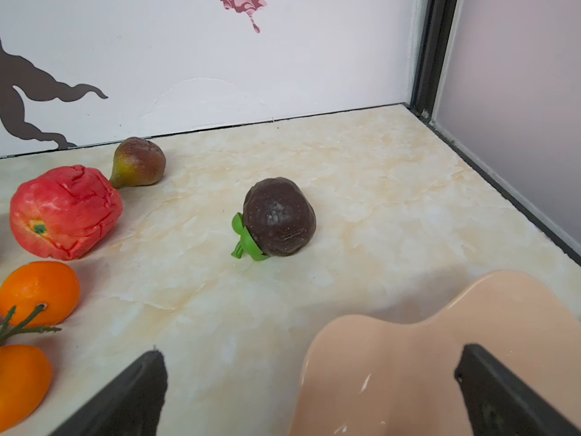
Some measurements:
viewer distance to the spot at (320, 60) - 45.3 cm.
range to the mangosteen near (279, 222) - 22.8 cm.
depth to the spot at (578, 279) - 22.1 cm.
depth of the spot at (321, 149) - 38.3 cm.
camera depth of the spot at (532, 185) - 32.8 cm.
